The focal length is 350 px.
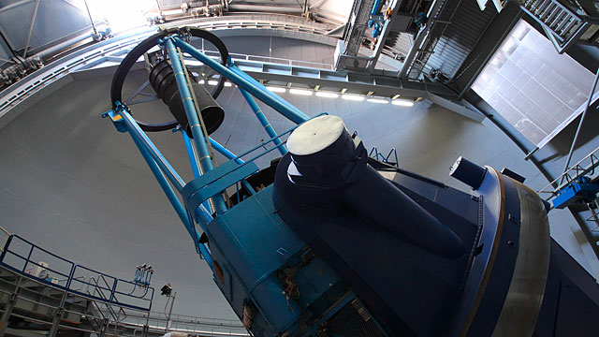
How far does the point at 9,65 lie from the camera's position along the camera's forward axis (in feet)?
37.7

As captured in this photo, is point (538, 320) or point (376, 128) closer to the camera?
point (538, 320)

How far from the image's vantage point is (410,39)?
571 inches

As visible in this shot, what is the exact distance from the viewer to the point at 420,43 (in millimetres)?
13180

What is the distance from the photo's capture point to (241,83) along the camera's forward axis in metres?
7.77

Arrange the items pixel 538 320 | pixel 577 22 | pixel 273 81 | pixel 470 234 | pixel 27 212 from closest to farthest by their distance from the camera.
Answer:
pixel 538 320
pixel 470 234
pixel 577 22
pixel 27 212
pixel 273 81

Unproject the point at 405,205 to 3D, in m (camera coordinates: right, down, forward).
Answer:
(1.30, 0.45, 4.29)

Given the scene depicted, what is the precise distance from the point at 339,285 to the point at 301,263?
0.55 meters

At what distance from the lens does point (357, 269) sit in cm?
414

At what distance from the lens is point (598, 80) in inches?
369

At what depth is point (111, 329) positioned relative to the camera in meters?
10.3

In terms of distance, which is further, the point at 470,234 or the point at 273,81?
the point at 273,81

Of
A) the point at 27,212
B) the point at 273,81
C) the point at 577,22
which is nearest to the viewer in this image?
the point at 577,22

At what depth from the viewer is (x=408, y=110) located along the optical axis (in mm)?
16406

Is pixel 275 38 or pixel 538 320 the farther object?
pixel 275 38

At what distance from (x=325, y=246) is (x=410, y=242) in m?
1.04

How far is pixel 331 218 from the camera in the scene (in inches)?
175

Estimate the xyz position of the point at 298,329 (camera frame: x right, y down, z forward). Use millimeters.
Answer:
(-17, 1909, 4145)

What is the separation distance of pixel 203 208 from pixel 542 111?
426 inches

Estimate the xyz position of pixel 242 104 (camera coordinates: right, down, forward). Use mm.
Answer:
(-2723, -3084, 16859)

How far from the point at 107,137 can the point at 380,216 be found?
44.1ft

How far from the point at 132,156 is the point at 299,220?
40.5 feet

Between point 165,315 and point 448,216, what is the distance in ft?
39.2
